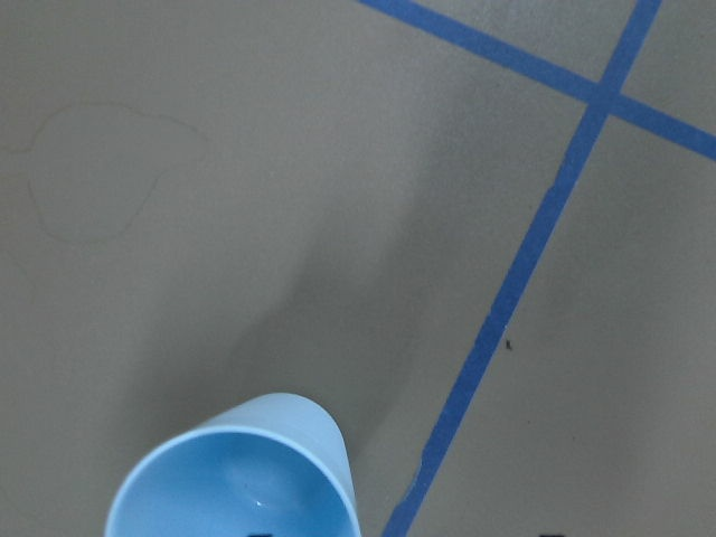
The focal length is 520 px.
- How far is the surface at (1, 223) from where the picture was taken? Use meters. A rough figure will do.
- I'd say 0.24 m.
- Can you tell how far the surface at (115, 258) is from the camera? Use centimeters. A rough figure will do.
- It's roughly 24 cm from the lens.
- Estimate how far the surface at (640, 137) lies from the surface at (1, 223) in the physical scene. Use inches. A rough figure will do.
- About 12 in, straight-line.
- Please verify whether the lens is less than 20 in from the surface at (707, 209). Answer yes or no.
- yes
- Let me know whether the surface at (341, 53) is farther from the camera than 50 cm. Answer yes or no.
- no
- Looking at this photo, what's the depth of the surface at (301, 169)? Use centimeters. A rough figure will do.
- 23 cm, roughly.
